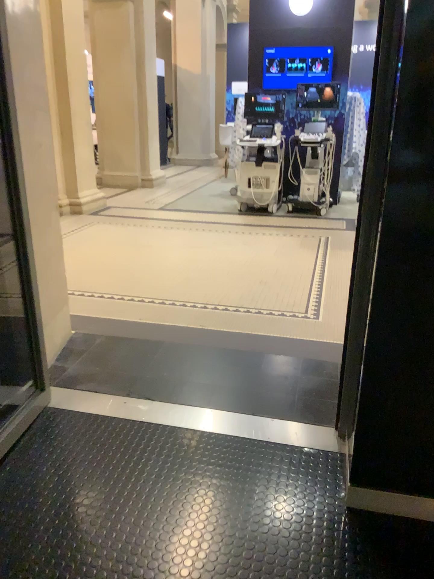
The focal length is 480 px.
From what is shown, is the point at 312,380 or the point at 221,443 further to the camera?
the point at 312,380

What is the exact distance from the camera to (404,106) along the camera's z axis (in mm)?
1271

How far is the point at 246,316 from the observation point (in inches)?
129

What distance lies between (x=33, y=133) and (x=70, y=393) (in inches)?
51.0

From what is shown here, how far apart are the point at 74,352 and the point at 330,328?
5.16 ft

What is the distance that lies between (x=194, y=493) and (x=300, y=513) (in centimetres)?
38

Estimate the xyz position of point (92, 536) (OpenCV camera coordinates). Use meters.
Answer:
(-0.41, 0.84, 1.61)

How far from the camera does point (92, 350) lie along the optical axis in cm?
280

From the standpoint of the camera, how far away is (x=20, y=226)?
208 cm

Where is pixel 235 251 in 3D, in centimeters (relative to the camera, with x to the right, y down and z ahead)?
(19, -32, 482)

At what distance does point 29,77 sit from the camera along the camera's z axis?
2338 millimetres

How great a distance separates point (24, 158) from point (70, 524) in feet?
5.42

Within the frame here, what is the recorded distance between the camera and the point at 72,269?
426 centimetres

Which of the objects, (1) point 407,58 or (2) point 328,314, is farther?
(2) point 328,314

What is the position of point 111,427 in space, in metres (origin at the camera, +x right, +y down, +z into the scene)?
(-0.46, 0.63, 2.11)

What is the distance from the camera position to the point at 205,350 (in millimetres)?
2826

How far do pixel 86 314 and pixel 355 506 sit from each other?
2.18 m

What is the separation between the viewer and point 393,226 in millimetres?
1362

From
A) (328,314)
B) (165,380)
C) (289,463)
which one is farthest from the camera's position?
(328,314)

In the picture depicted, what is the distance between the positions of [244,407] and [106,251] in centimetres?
296

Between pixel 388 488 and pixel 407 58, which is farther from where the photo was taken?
pixel 388 488

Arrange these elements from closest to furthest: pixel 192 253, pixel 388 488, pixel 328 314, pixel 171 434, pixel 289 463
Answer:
pixel 388 488, pixel 289 463, pixel 171 434, pixel 328 314, pixel 192 253

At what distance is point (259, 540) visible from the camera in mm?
1580
